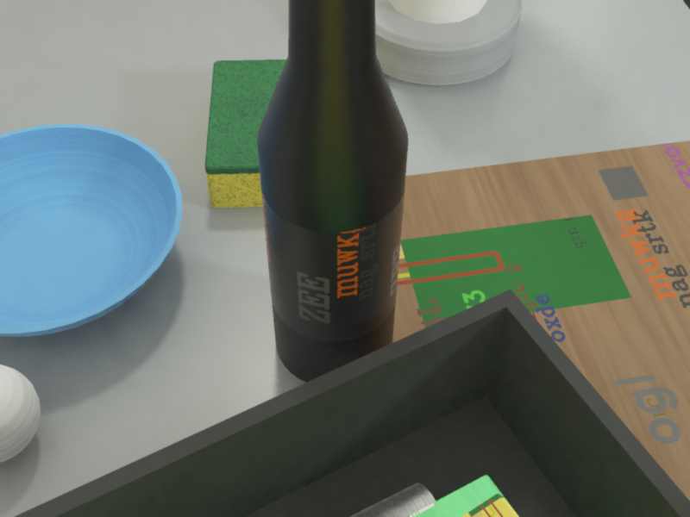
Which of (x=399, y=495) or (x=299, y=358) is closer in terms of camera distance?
(x=399, y=495)

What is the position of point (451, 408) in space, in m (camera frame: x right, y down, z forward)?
(0.050, 0.071, 0.430)

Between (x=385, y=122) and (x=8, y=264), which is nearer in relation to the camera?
(x=385, y=122)

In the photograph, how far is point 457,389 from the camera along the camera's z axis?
418 millimetres

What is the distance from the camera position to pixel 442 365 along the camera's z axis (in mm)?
394

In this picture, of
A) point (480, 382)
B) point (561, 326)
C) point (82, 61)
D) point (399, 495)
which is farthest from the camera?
point (82, 61)

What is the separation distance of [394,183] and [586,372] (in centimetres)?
16.5

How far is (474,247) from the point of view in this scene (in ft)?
1.66

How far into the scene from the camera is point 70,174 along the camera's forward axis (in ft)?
1.71

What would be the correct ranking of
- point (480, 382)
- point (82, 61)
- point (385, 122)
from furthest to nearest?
point (82, 61) > point (480, 382) > point (385, 122)

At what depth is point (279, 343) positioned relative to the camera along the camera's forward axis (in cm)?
44.6

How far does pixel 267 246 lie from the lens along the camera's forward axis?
1.297 ft

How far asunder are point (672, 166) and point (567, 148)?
6.3 cm

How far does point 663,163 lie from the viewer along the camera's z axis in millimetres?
550

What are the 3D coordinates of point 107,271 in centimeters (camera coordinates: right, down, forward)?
(-12.8, 0.7, 48.9)

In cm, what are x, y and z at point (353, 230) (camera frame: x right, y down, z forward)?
(0.3, -1.1, 35.9)

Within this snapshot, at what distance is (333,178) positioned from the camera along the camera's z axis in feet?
1.11

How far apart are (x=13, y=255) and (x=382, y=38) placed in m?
0.26

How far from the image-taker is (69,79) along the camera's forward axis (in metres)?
0.60

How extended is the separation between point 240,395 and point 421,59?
255mm

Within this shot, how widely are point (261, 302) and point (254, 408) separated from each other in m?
0.13

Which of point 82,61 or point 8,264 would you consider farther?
point 82,61

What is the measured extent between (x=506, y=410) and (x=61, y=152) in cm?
28.9
